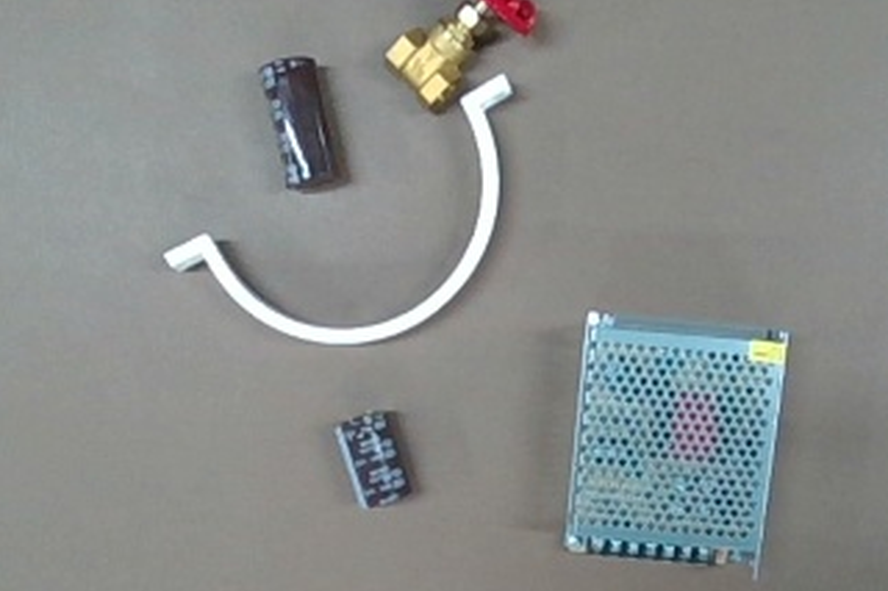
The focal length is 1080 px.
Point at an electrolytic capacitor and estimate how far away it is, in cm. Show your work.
Position in the image: (292, 76)
Edge pixels: (286, 60), (317, 187)
Apparent size = sqrt((317 - 286)^2 + (187 - 60)^2) = 131 px
True size ≈ 6.3 cm
Distance from the camera = focal length * true size / apparent size = 1080 * 6.3 / 131 = 51.9 cm
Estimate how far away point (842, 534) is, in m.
0.59
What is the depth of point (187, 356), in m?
0.59
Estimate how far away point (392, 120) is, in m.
0.56
